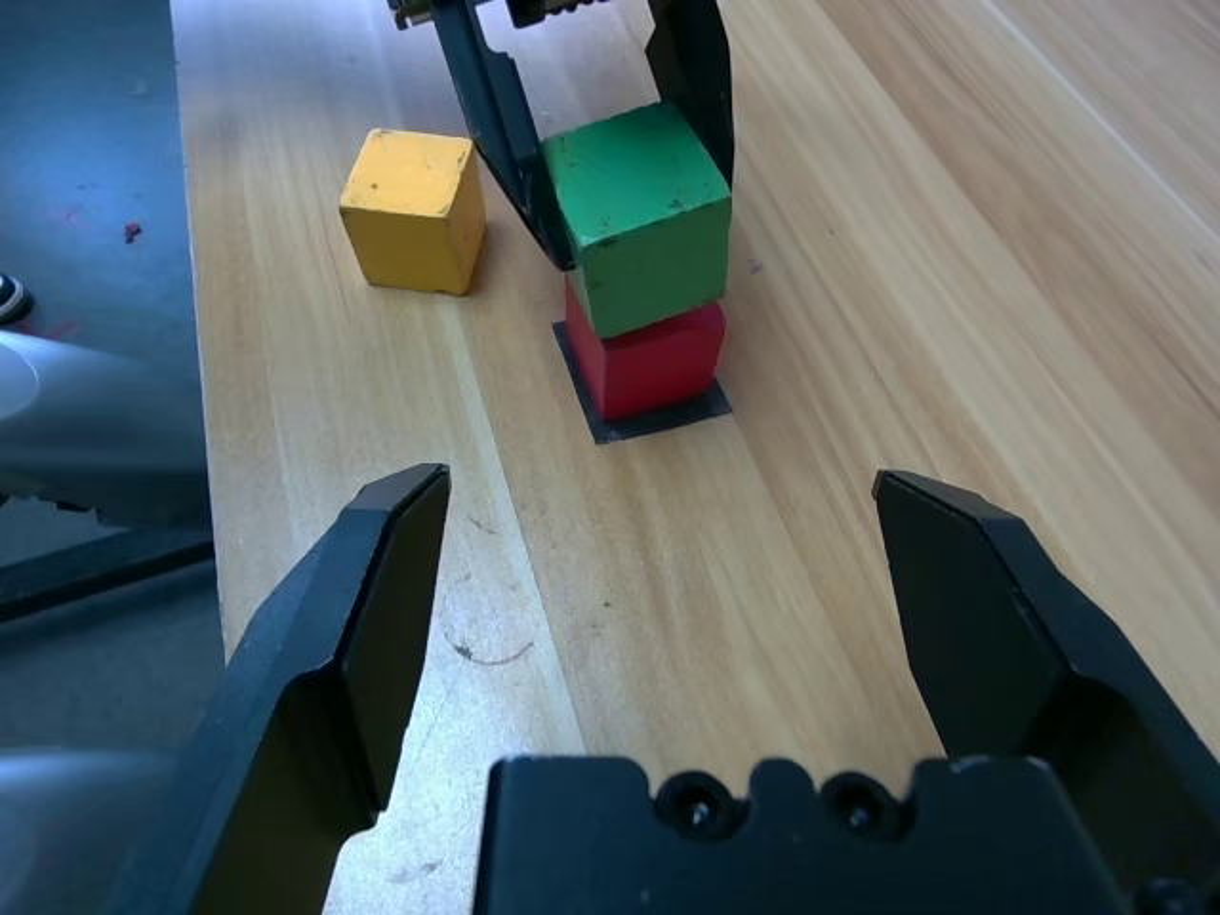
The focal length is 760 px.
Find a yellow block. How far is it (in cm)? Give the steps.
Pixel: (414, 206)
Endpoints: (405, 288), (421, 132)
Size in pixels = sqrt((421 - 405)^2 + (288 - 132)^2) = 157 px
Actual size ≈ 5.4 cm
Distance from the camera = focal length * actual size / size in pixels = 760 * 5.4 / 157 = 26.1 cm
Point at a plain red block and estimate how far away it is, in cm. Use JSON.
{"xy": [649, 363], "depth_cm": 23.3}
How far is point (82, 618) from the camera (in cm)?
95.5
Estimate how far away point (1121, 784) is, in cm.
7.5
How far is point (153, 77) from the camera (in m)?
1.469
